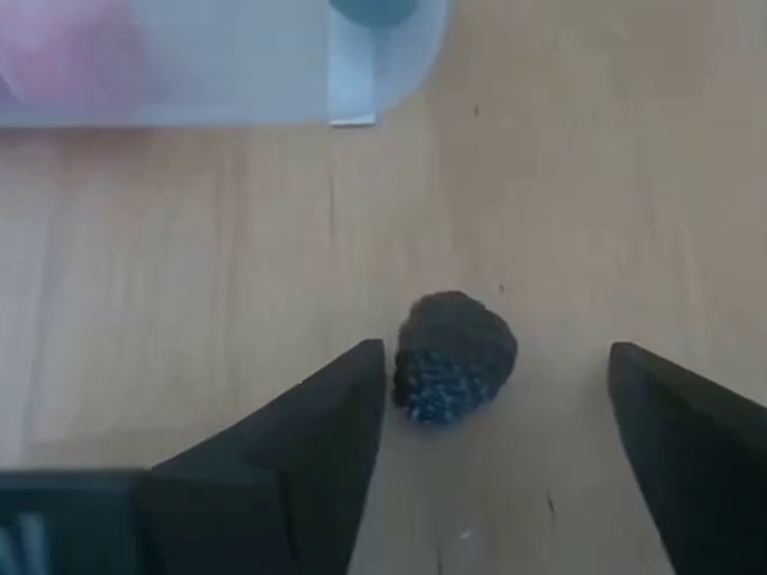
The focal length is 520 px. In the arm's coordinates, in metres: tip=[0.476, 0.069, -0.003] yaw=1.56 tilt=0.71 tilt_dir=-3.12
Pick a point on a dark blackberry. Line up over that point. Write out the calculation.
Dark blackberry: pixel (457, 341)
Going straight down, the gripper lands at: (506, 376)
Offset right in the picture ≈ -0.010 m
Offset up in the picture ≈ 0.006 m
Picture right, in the arm's axes = (cos(yaw), sin(yaw)) = (cos(1.56), sin(1.56)) = (0.011, 1.000)
Picture up, in the arm's axes = (-sin(yaw), cos(yaw)) = (-1.000, 0.011)
Move = offset right * picture right + offset up * picture up = -0.010 * (0.011, 1.000) + 0.006 * (-1.000, 0.011) = (-0.006, -0.010) m
New position = tip + move = (0.476, 0.069) + (-0.006, -0.010) = (0.470, 0.059) m
Distance to move = sqrt((-0.006)^2 + (-0.010)^2) = 0.012 m
Already lined up (within 0.02 m)? 0.012 < 0.02, so yes
